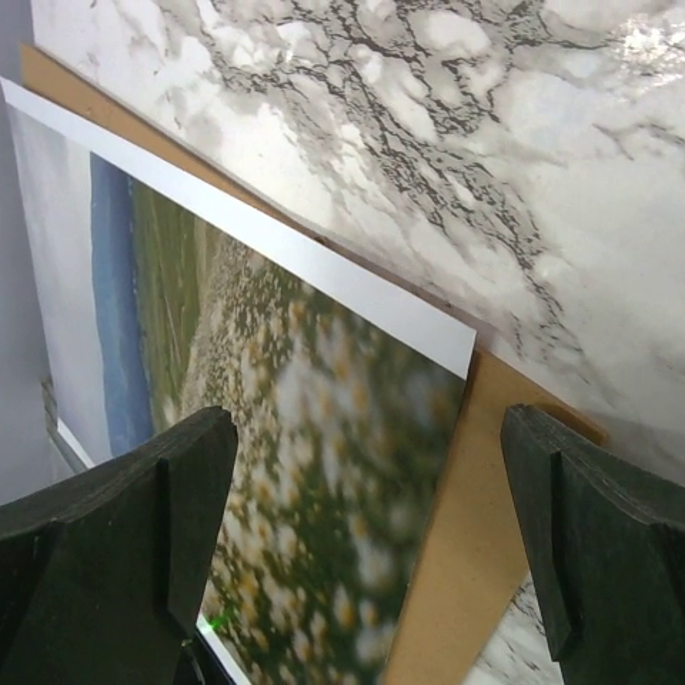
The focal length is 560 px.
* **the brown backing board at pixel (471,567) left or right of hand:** right
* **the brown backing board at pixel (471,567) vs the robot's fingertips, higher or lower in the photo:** lower
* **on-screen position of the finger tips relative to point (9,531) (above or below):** above
